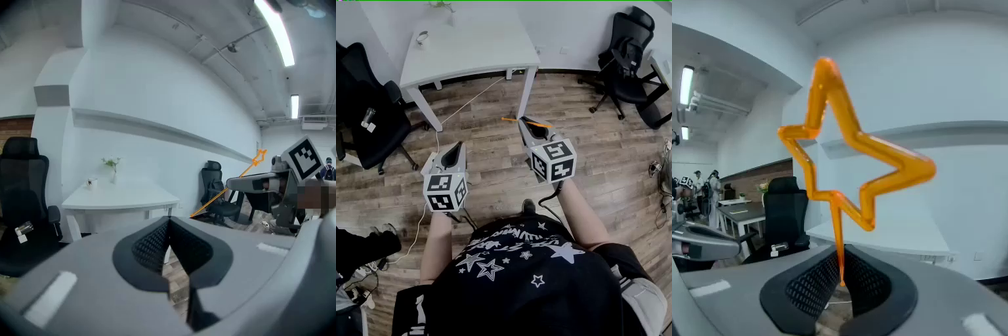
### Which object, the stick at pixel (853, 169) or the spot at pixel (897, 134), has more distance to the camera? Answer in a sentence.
Of the stick at pixel (853, 169) and the spot at pixel (897, 134), the more distant from the viewpoint is the stick at pixel (853, 169).

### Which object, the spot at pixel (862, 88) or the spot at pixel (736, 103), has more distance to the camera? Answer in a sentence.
Of the spot at pixel (862, 88) and the spot at pixel (736, 103), the more distant from the viewpoint is the spot at pixel (736, 103).

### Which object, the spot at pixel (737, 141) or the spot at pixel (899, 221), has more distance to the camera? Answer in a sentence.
Of the spot at pixel (737, 141) and the spot at pixel (899, 221), the more distant from the viewpoint is the spot at pixel (737, 141).

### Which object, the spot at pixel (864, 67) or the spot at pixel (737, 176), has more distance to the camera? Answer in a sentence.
Of the spot at pixel (864, 67) and the spot at pixel (737, 176), the more distant from the viewpoint is the spot at pixel (737, 176).

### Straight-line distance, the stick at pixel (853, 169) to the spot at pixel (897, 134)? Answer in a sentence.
The direct distance between the stick at pixel (853, 169) and the spot at pixel (897, 134) works out to 52.3 centimeters.

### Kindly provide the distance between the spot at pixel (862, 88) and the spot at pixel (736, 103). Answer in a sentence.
The straight-line distance between the spot at pixel (862, 88) and the spot at pixel (736, 103) is 295.7 centimeters.

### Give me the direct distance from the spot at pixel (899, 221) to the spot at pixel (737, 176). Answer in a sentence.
Going straight from the spot at pixel (899, 221) to the spot at pixel (737, 176) covers 407.1 centimeters.

